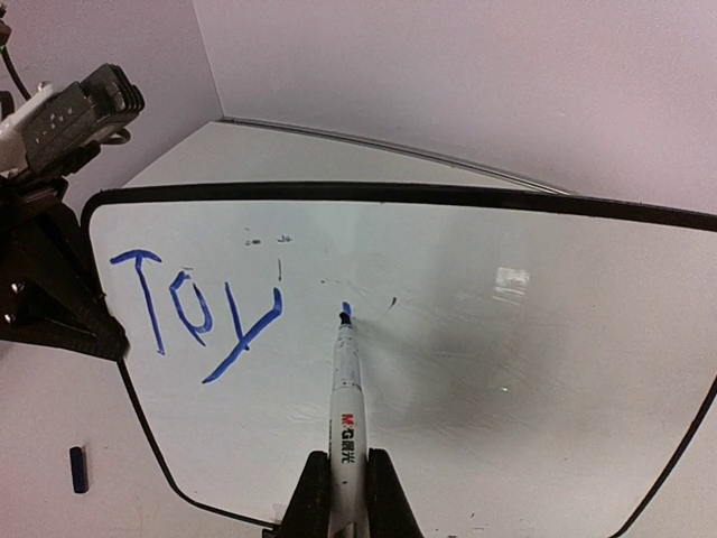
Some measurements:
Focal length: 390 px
The distance between the lens and the spot at pixel <306, 419> is six inches.
The camera sees the spot at pixel <370, 313> at a depth of five inches.
Between the spot at pixel <27, 254> and the spot at pixel <326, 474>, the nearer to the camera turns out to be the spot at pixel <326, 474>.
The depth of the spot at pixel <559, 83> is fifteen inches.
Of the spot at pixel <242, 146> and the spot at pixel <419, 58>, nearest the camera position is the spot at pixel <419, 58>.
The 3D distance between the spot at pixel <326, 474> and the spot at pixel <419, 58> comes to twenty inches.
The distance of the spot at pixel <27, 254> from the spot at pixel <242, 146> is about twenty inches.
